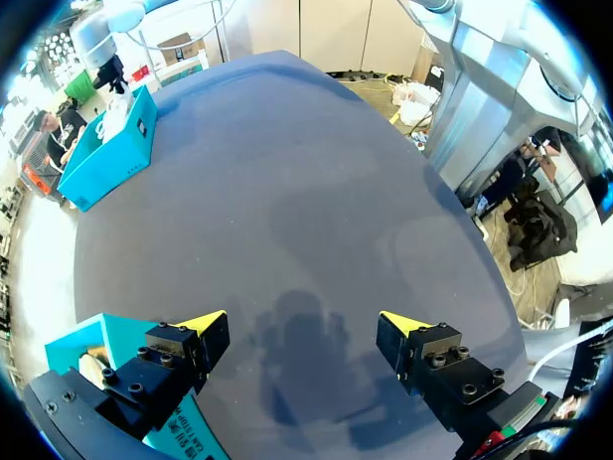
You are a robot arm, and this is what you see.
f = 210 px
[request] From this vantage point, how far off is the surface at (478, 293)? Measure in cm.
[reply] It's roughly 29.7 cm from the lens.
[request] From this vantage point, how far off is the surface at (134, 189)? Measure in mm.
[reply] About 392 mm.
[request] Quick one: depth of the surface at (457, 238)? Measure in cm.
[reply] 34.7 cm from the camera.
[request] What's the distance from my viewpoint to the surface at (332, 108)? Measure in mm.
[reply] It's roughly 510 mm from the lens.
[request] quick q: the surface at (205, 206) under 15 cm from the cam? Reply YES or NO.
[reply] NO
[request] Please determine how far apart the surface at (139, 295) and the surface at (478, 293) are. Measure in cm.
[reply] Just about 65.0 cm.
